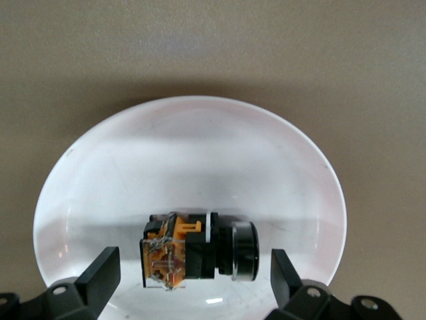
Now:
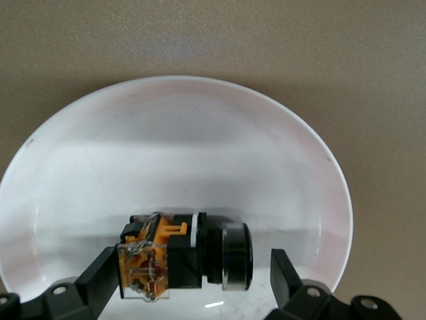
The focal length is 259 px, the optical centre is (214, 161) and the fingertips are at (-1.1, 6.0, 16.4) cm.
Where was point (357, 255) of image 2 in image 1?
[351, 251]
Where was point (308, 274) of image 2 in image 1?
[307, 268]
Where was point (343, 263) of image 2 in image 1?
[338, 258]
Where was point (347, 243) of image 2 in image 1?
[341, 240]
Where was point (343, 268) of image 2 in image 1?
[338, 262]
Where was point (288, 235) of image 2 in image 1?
[289, 232]
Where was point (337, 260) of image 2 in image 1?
[332, 255]
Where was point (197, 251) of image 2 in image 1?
[211, 246]
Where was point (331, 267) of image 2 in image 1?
[327, 261]
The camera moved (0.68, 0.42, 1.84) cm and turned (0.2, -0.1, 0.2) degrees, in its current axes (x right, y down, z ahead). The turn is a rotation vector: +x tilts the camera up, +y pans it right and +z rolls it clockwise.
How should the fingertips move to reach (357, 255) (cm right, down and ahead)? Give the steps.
Match in image 1: (351, 251)
Lens distortion: small
Without the rotation = (351, 251) rotated by (-0.2, 0.1, -0.2) degrees = (352, 252)
Disparity in x = 352 - 357 = -5 px, too small to triangulate
Depth by eye ~ 17.2 cm
Right of the camera = (x - centre x) * depth / focal length = (357 - 214) * 17.2 / 259 = 9.5 cm
Down from the camera = (y - centre y) * depth / focal length = (255 - 161) * 17.2 / 259 = 6.2 cm
From the fingertips = (right, down, depth) - fingertips = (9.5, 6.2, 17.2) - (-1.1, 6.0, 16.4) = (10.6, 0.2, 0.8) cm
Between the fingers? no
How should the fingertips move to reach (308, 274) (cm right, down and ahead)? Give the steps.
Match in image 1: (307, 268)
Lens distortion: small
Without the rotation = (307, 268) rotated by (-0.2, 0.1, -0.2) degrees = (308, 269)
Disparity in y = 269 - 274 = -5 px, too small to triangulate
Depth by eye ~ 16.0 cm
Right of the camera ~ 5.9 cm
Down from the camera ~ 7.1 cm
From the fingertips = (right, down, depth) - fingertips = (5.9, 7.1, 16.0) - (-1.1, 6.0, 16.4) = (7.0, 1.1, -0.4) cm
Between the fingers? no
